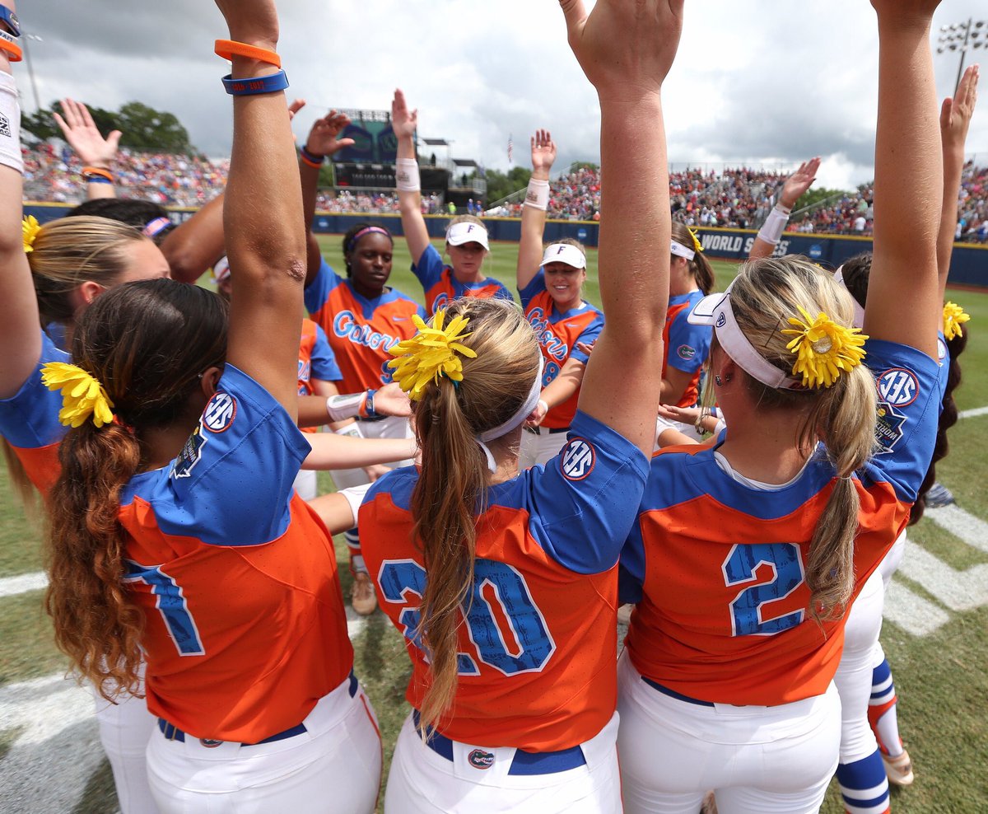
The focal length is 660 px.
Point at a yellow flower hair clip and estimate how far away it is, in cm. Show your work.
Location: (431, 354)
Edge pixels: (398, 385), (468, 319)
Span in pixels = sqrt((468 - 398)^2 + (385 - 319)^2) = 96 px
True span ≈ 10.3 cm
Depth = focal length * true span / span in pixels = 660 * 10.3 / 96 = 70.8 cm
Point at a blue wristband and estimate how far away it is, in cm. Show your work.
Location: (256, 84)
Edge pixels: (224, 87), (287, 81)
Span in pixels = sqrt((287 - 224)^2 + (87 - 81)^2) = 63 px
True span ≈ 6.6 cm
Depth = focal length * true span / span in pixels = 660 * 6.6 / 63 = 69.1 cm
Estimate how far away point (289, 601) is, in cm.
80.4
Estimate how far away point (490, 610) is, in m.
0.762
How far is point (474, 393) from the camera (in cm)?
72.7
